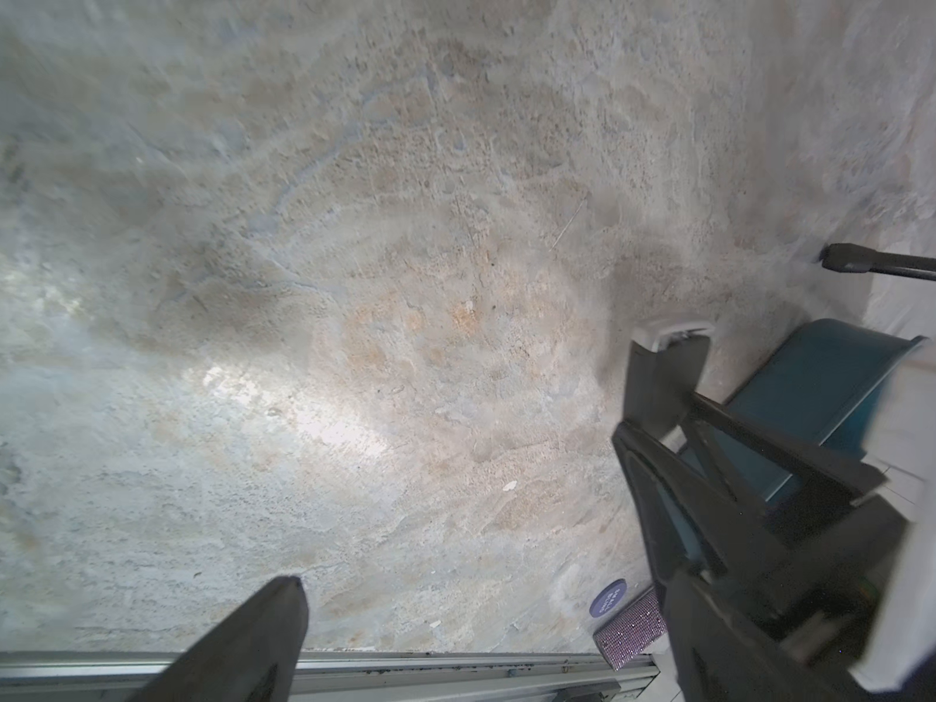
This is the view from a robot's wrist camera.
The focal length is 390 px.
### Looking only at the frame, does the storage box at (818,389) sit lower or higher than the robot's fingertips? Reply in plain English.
In the frame, the storage box at (818,389) appears higher than the robot's fingertips.

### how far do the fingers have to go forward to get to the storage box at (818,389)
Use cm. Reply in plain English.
About 18.0 cm, forward only.

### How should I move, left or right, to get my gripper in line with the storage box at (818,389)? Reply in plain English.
That's right.

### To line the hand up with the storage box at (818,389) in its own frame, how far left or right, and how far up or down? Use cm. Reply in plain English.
Go 23.6 cm right and 5.1 cm down.

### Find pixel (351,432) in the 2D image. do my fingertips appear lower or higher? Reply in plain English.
The fingertips are lower in the 2D image.

